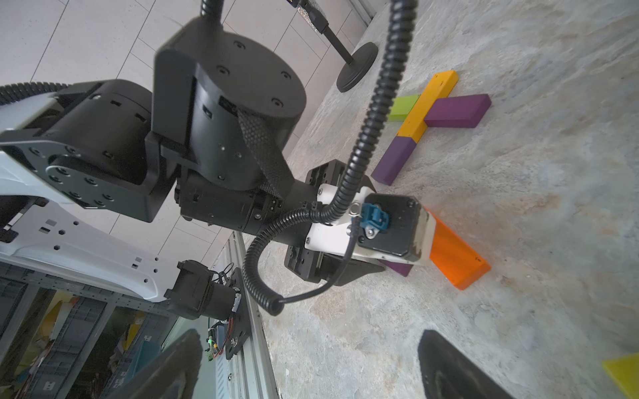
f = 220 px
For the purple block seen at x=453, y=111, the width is 3.5 centimetres.
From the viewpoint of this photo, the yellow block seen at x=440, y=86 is 28.8 centimetres away.
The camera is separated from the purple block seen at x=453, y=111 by 25.4 centimetres.
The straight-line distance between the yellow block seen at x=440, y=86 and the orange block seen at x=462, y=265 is 22.3 centimetres.
